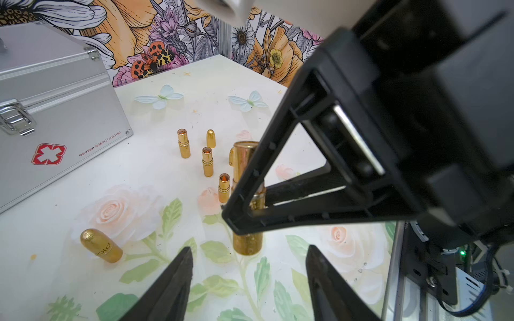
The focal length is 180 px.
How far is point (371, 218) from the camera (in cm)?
6.9
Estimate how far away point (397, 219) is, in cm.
6.5
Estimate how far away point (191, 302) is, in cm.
22.7
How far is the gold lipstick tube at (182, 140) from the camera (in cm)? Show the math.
Real size ≈ 5.9 cm
Edges: (181, 128), (185, 158)
Apparent size = √((185 - 181)² + (158 - 128)²) = 30 px
Depth = focal length · real size / apparent size = 180 · 5.9 / 30 = 35.4 cm
